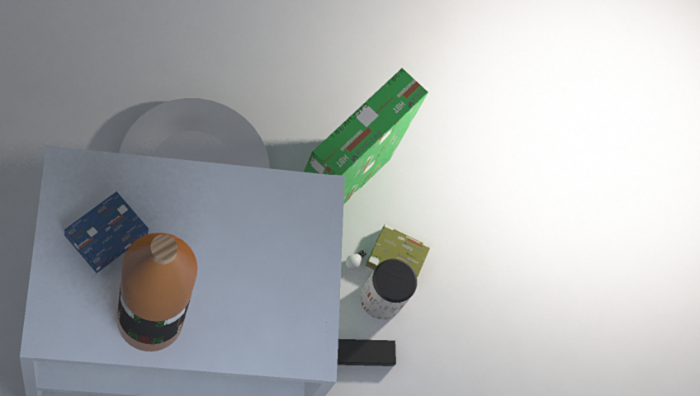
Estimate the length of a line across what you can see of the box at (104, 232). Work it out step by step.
True size: about 9.0 cm
Edges: (79, 252), (133, 211)
Size in the image = sqrt((133 - 79)^2 + (252 - 211)^2) = 68 px
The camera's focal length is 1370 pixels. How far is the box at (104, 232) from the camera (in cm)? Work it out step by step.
Distance from the camera = focal length * true size / size in the image = 1370 * 9.0 / 68 = 181.3 cm
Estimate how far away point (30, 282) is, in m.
1.814
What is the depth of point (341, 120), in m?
2.402
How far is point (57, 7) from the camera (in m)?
2.376
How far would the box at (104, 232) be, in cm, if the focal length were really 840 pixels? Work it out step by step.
Distance from the camera = focal length * true size / size in the image = 840 * 9.0 / 68 = 111.2 cm
